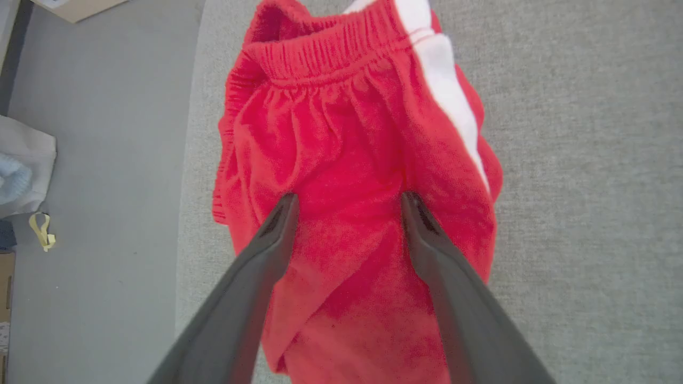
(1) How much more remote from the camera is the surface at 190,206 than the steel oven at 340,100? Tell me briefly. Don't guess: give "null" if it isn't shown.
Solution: null
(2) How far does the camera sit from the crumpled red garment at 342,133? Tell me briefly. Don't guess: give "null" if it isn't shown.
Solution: Somewhere near 10.7 centimetres.
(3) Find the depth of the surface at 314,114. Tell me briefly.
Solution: About 10.6 centimetres.
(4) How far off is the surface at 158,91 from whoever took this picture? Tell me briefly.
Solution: The camera is 72.7 centimetres from the surface at 158,91.
